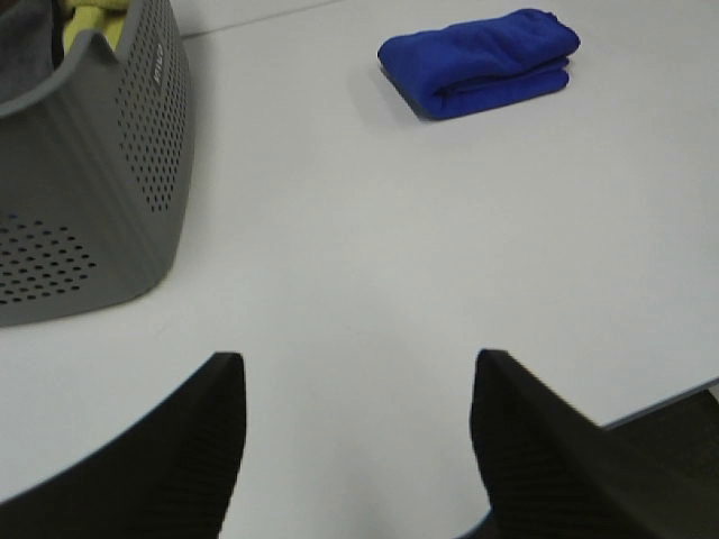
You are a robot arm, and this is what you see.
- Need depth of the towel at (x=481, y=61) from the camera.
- 52.5 cm.
